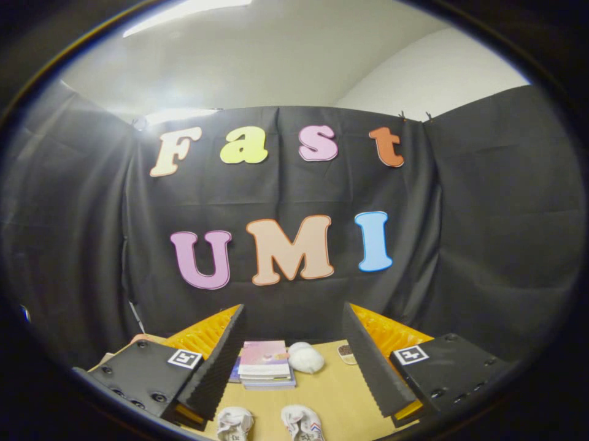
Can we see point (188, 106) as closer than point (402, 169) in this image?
No

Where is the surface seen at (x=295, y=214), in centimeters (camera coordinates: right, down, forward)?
(0.4, -2.9, 87.0)

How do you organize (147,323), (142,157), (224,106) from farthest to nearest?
(224,106) → (142,157) → (147,323)

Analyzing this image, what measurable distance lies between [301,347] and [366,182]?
0.864 meters

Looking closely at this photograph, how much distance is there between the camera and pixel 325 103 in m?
2.901

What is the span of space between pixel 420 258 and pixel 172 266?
119.9 cm

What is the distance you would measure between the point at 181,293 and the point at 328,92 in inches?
137.61

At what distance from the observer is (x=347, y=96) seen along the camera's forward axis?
8.584ft

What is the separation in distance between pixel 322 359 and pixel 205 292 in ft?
1.957

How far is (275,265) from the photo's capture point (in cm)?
82.7

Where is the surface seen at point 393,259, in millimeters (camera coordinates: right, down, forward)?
(463, 205, 845)

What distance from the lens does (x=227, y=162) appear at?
894mm

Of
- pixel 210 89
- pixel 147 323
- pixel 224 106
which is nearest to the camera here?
pixel 147 323

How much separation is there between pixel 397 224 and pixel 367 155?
434mm

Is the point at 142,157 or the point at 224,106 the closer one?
the point at 142,157

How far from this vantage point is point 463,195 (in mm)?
726

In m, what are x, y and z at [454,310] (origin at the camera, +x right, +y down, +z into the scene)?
(0.748, 0.471, 0.620)

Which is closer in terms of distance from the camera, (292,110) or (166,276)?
(166,276)

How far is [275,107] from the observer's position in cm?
98.9

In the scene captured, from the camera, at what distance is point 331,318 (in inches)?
30.99

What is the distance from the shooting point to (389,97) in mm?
1532

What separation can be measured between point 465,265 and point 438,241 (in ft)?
0.757

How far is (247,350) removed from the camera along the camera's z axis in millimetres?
552
